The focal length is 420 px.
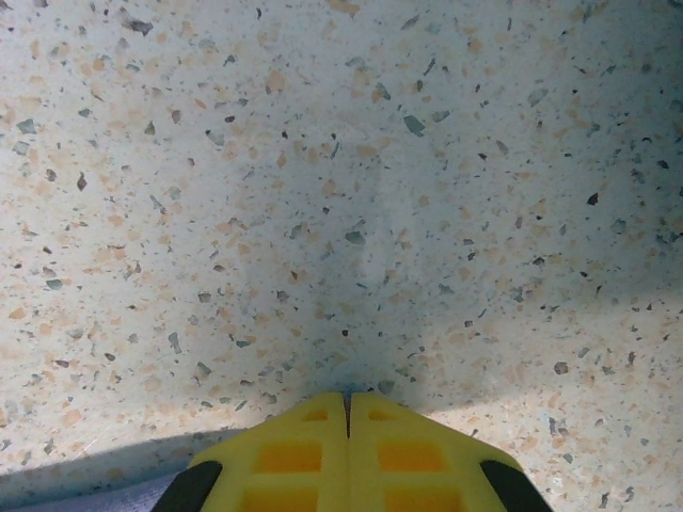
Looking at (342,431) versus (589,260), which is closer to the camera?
(342,431)

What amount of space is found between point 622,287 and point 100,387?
119mm

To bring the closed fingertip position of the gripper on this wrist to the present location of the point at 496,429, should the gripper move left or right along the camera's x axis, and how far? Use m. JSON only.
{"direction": "right", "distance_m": 0.035}

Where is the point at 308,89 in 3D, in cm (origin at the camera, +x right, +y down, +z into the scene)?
(-0.7, -3.4, 8.3)

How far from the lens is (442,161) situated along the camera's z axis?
0.087 metres

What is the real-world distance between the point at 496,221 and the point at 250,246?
0.174ft

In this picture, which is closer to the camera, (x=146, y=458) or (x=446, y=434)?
(x=446, y=434)

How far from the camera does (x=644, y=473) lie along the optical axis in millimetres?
103

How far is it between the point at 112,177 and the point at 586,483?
13.0cm

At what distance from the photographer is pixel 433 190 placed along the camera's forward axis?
3.47 inches

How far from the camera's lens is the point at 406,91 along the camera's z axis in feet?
0.277

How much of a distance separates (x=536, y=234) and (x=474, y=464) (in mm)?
52

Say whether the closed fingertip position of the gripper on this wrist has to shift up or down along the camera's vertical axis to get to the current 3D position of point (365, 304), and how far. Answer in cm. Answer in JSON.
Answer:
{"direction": "up", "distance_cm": 2.5}

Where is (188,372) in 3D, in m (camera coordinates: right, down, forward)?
(-0.034, 0.024, 0.090)

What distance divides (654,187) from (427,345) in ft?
0.202

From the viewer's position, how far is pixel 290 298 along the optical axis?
8.9cm

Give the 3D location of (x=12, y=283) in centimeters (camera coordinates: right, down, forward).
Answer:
(-6.8, 0.5, 8.4)

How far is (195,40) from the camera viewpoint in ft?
0.263

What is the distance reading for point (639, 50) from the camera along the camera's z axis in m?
0.087

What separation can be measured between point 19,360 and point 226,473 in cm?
5.8

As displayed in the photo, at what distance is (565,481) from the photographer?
0.102 metres

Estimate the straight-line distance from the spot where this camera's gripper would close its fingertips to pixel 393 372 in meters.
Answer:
0.014

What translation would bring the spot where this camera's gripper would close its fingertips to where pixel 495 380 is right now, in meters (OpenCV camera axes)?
(0.034, -0.007, 0.003)

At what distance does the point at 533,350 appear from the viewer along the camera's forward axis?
9.6cm
